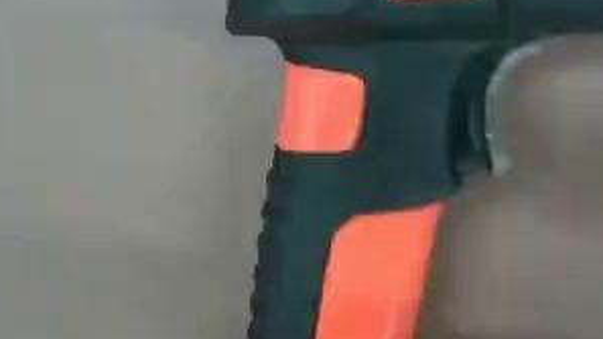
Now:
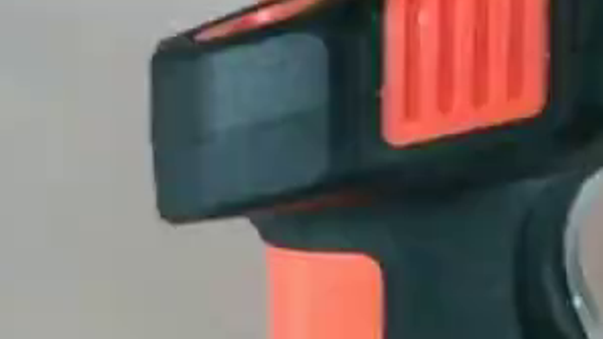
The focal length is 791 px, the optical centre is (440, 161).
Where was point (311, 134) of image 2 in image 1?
moved
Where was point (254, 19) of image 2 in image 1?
moved
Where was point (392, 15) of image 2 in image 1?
moved
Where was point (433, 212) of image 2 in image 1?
moved
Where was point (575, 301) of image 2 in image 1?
moved
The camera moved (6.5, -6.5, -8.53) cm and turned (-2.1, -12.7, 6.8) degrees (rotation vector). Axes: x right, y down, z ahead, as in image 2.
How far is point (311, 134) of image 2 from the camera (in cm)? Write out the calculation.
In image 1: it moved, so can't triangulate
Depth: about 10.1 cm
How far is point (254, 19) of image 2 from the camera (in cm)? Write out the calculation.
In image 1: it moved, so can't triangulate
Depth: about 10.4 cm
